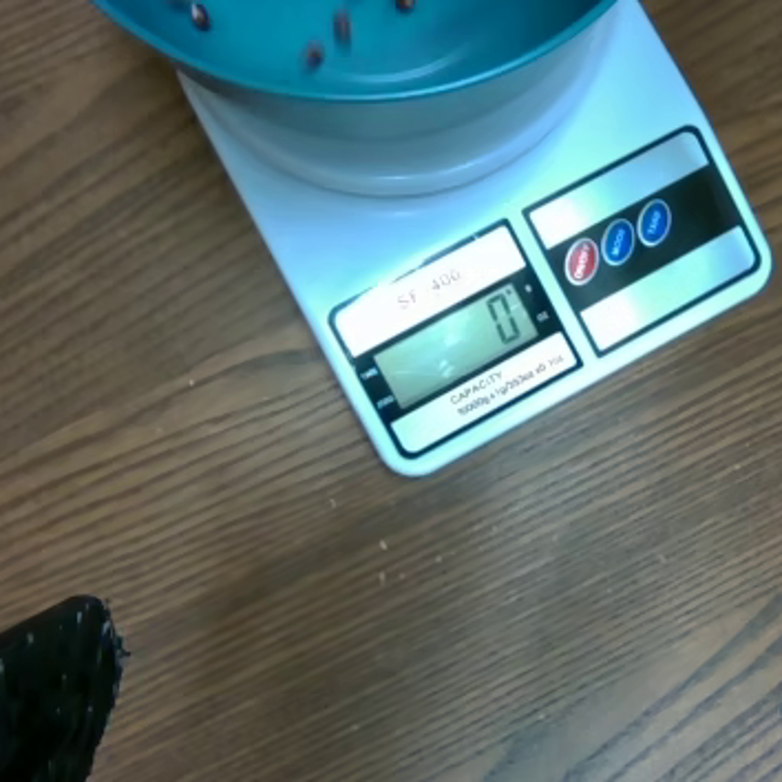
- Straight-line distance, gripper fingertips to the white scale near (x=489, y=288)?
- 0.156 meters
